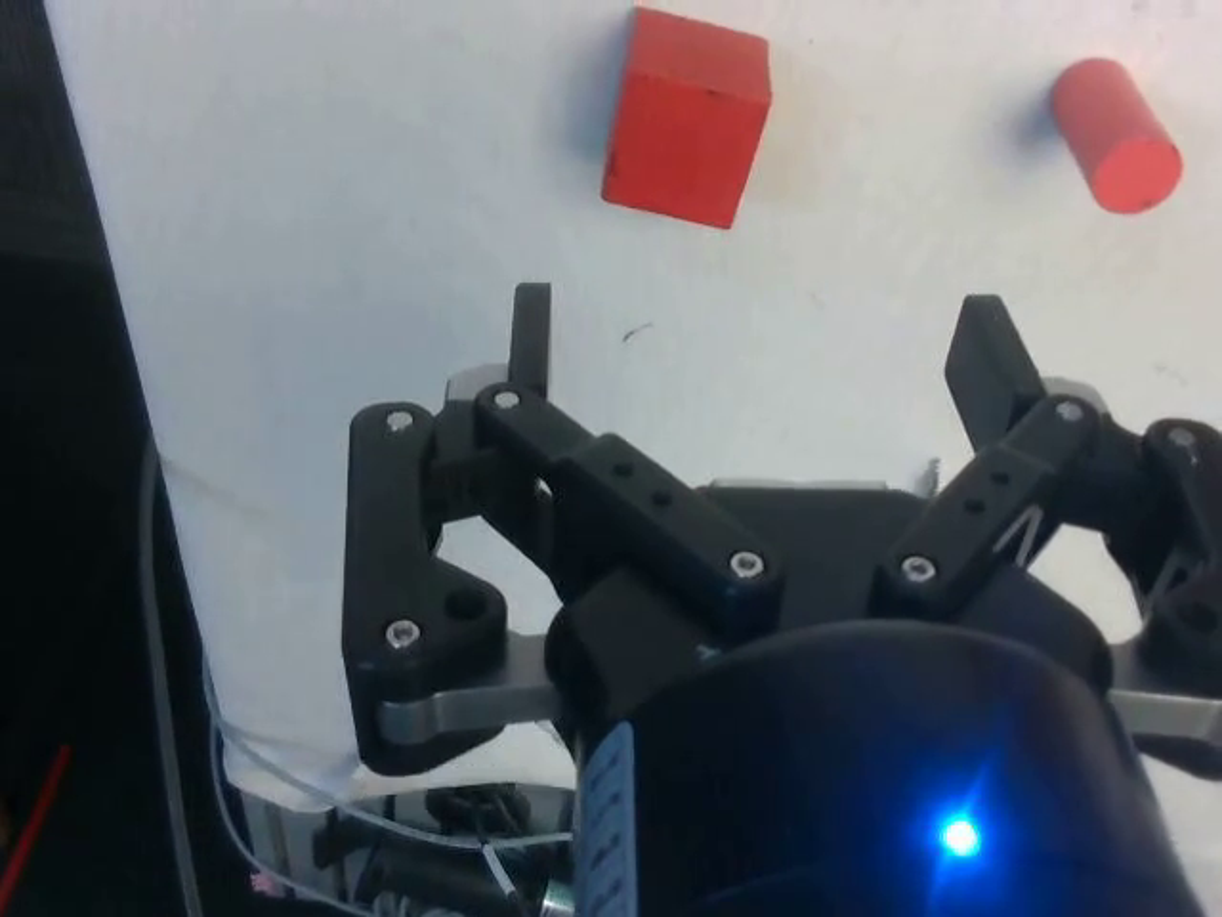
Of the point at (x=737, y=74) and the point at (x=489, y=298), the point at (x=489, y=298) is lower.
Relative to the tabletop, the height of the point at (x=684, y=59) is 36 mm.
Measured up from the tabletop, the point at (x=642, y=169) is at 52 mm.
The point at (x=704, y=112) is 53 mm above the tabletop.
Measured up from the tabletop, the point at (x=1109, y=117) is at 39 mm.
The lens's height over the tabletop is 420 mm.
